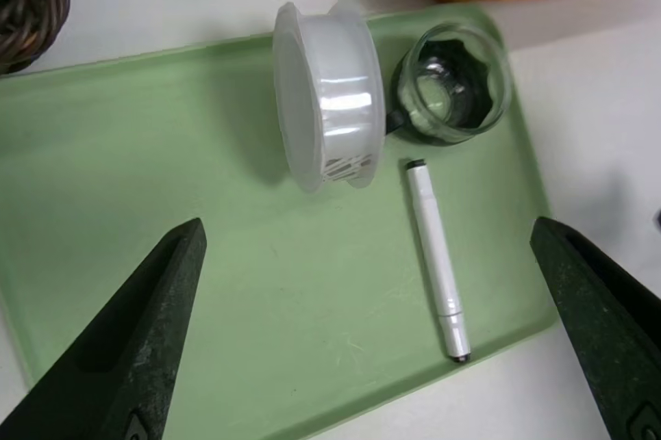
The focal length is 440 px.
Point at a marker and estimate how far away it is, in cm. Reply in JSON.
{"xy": [437, 260], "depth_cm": 33.0}
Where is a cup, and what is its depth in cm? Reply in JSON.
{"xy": [451, 93], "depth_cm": 33.9}
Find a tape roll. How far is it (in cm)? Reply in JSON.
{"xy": [327, 96], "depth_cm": 21.8}
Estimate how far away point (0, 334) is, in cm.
26.3
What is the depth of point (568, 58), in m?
0.39
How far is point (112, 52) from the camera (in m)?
0.28
